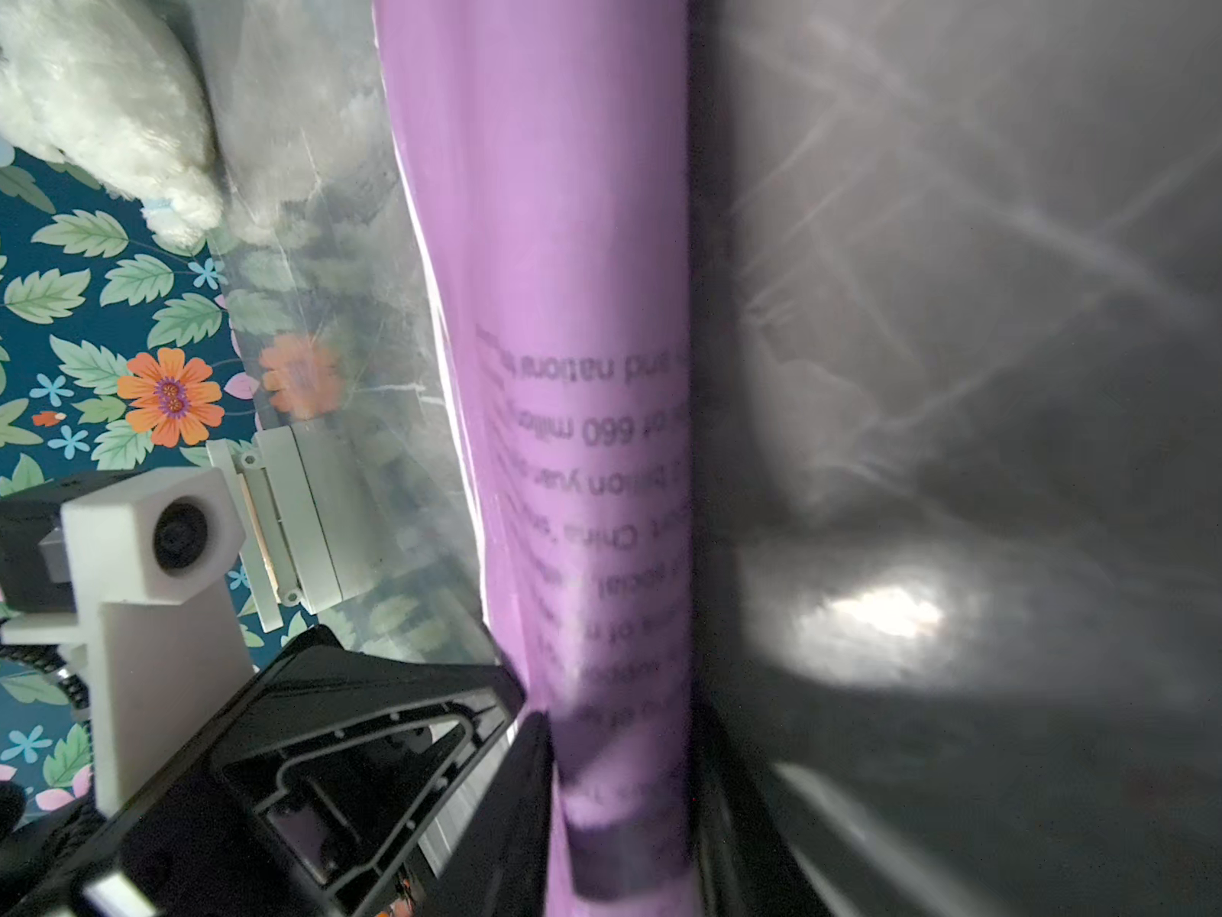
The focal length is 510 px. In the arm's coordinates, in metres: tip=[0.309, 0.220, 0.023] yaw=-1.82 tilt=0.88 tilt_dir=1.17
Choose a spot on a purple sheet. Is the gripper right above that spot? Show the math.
Purple sheet: at (534, 93)
Where the gripper would land: (665, 695)
Gap right in the image ~ 0.000 m
Gap up in the image ~ 0.095 m
Image right, in the arm's axes = (cos(yaw), sin(yaw)) = (cos(-1.82), sin(-1.82)) = (-0.247, -0.969)
Image up, in the arm's axes = (-sin(yaw), cos(yaw)) = (0.969, -0.247)
Move = gap right * image right + gap up * image up = 0.000 * (-0.247, -0.969) + 0.095 * (0.969, -0.247) = (0.092, -0.023) m
Goal = tip + move = (0.309, 0.220) + (0.092, -0.023) = (0.401, 0.197) m
Distance to move = sqrt(0.092**2 + (-0.023)**2) = 0.095 m
Lined up (within 0.02 m)? 0.095 >= 0.02, so no
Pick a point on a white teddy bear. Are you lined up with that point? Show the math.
White teddy bear: at (75, 74)
Where the gripper would land: (665, 695)
Gap right in the image ~ -0.388 m
Gap up in the image ~ 0.162 m
Image right, in the arm's axes = (cos(yaw), sin(yaw)) = (cos(-1.82), sin(-1.82)) = (-0.247, -0.969)
Image up, in the arm's axes = (-sin(yaw), cos(yaw)) = (0.969, -0.247)
Move = gap right * image right + gap up * image up = -0.388 * (-0.247, -0.969) + 0.162 * (0.969, -0.247) = (0.253, 0.336) m
Goal = tip + move = (0.309, 0.220) + (0.253, 0.336) = (0.562, 0.556) m
Distance to move = sqrt(0.253**2 + 0.336**2) = 0.421 m
Lined up (within 0.02 m)? 0.421 >= 0.02, so no
